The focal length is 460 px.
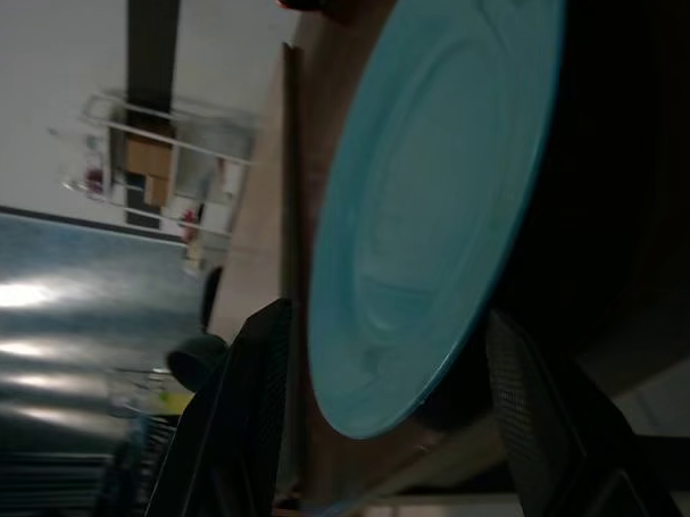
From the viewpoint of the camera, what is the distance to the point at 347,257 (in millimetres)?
255

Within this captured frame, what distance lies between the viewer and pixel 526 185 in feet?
0.296

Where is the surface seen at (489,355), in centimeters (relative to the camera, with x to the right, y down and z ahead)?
(3.1, 2.1, 9.9)

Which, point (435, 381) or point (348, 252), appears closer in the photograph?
point (435, 381)

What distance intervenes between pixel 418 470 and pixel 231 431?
126mm

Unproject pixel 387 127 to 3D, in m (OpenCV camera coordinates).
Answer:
(0.022, -0.070, 0.244)

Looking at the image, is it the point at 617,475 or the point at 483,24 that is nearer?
the point at 617,475

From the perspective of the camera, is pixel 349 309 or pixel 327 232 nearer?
pixel 349 309

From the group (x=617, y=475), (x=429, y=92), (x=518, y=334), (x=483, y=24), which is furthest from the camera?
(x=429, y=92)

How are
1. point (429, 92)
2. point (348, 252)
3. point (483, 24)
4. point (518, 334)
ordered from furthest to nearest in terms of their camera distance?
point (348, 252) > point (429, 92) > point (483, 24) > point (518, 334)

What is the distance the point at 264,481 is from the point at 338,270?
0.608 feet

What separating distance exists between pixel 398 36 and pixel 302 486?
26.5cm

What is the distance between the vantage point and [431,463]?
6.50 inches

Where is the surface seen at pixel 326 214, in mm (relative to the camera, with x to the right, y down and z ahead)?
(-11, -27, 276)

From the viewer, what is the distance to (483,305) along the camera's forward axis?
0.100 m

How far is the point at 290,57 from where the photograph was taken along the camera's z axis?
669mm

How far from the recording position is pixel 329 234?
27.2cm

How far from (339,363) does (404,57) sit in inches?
5.92

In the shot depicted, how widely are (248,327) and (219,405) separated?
19 millimetres

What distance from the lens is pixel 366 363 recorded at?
0.190 m

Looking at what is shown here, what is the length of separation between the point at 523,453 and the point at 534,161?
2.16 inches

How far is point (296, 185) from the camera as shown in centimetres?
47.0

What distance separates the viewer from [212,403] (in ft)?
0.241
